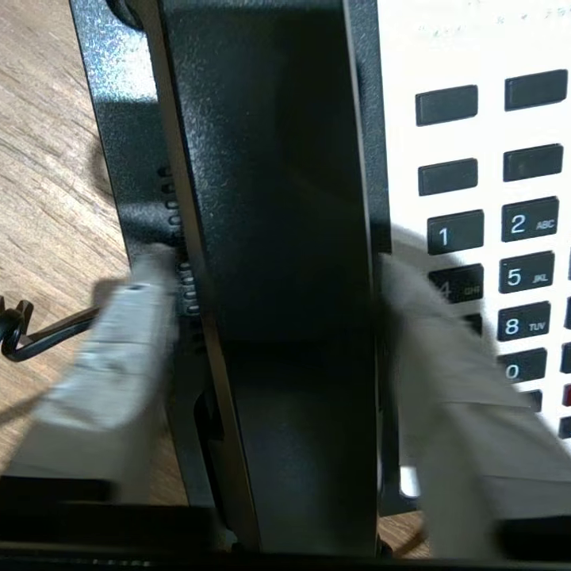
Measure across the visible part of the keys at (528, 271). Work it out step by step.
True span ≈ 1.6 cm
Endpoints: (500, 277), (553, 267)
Span in the image = √((553 - 500)² + (277 - 267)²) = 54 px
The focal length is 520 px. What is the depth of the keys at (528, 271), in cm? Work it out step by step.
Depth = focal length × true span / span in the image = 520 × 1.6 / 54 = 15.4 cm
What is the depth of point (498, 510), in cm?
7.4
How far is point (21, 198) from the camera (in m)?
0.172
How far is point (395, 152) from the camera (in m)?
0.130
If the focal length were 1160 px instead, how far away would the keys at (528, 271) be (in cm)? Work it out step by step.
Depth = focal length × true span / span in the image = 1160 × 1.6 / 54 = 34.4 cm
